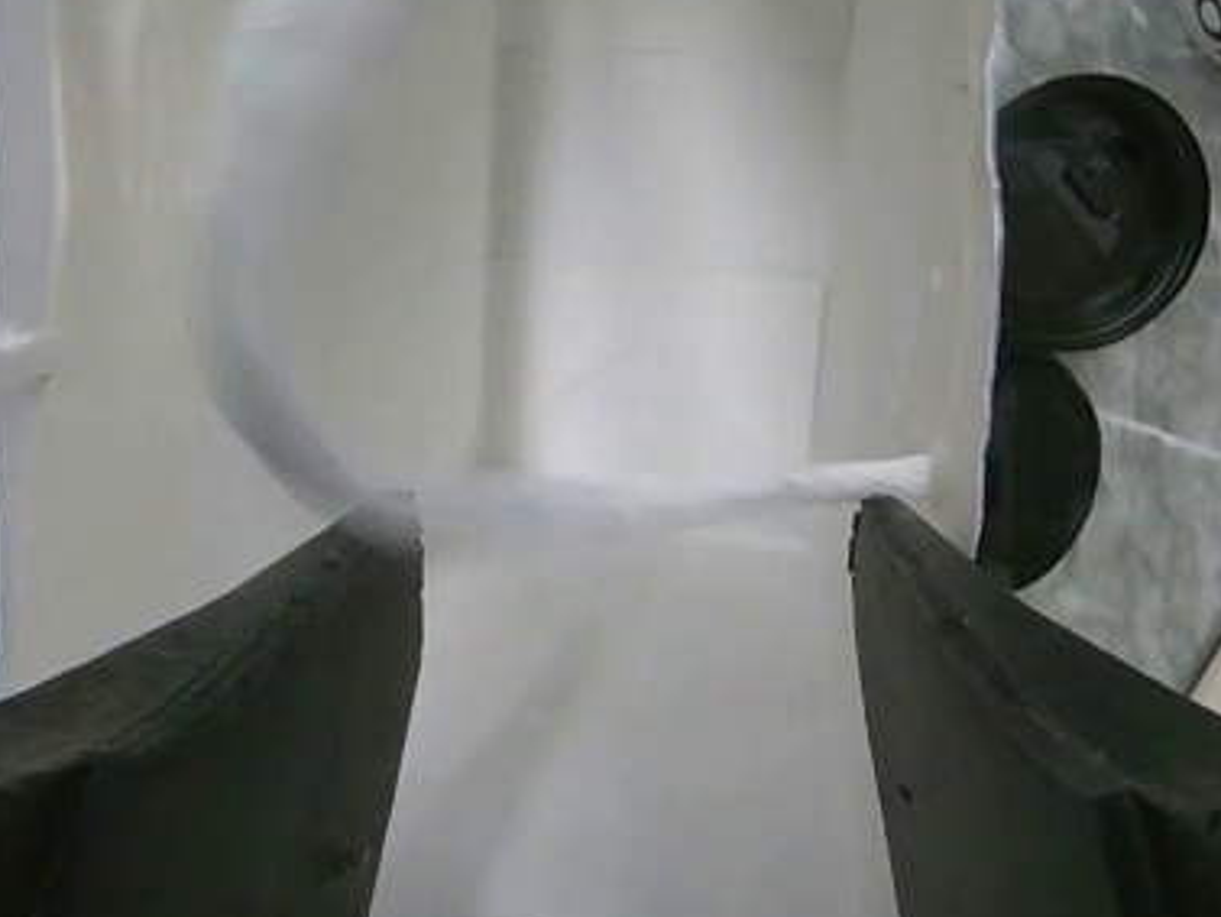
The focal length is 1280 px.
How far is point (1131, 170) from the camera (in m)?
0.438
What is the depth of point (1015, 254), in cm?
43.5
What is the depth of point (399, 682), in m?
0.135
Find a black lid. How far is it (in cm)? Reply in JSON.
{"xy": [1106, 183], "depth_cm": 43.5}
